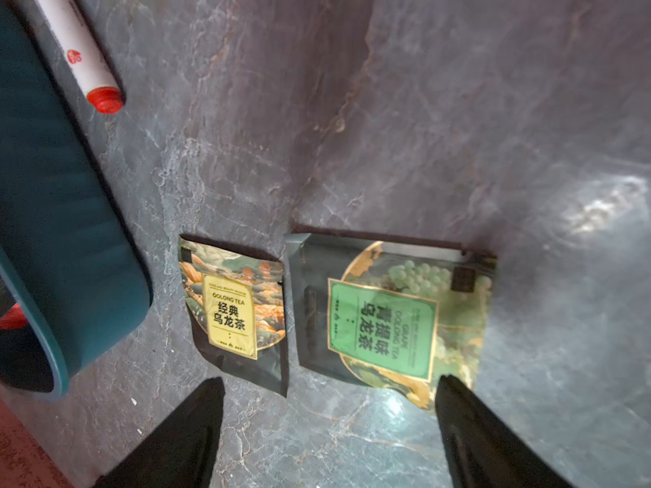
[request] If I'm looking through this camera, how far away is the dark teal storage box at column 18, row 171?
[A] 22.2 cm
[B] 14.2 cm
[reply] B
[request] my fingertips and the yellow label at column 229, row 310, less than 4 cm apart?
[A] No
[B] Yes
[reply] A
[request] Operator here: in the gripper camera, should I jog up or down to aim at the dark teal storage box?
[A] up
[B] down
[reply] A
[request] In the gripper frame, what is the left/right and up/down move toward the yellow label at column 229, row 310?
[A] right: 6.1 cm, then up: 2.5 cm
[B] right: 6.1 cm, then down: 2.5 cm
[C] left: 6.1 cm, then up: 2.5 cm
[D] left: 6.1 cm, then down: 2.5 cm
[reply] D
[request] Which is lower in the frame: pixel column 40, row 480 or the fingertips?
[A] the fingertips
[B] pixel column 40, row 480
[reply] B
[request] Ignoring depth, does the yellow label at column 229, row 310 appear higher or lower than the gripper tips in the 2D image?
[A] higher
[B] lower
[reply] A
